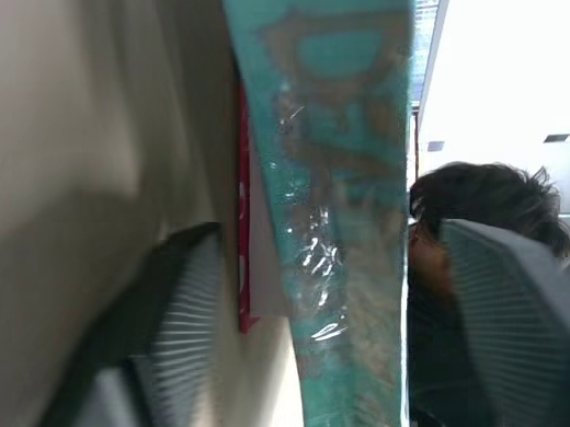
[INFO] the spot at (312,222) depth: 9cm.
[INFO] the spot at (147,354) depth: 6cm.
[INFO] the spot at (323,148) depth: 8cm.
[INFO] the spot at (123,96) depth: 8cm.
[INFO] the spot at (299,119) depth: 8cm.
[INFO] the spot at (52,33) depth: 7cm.
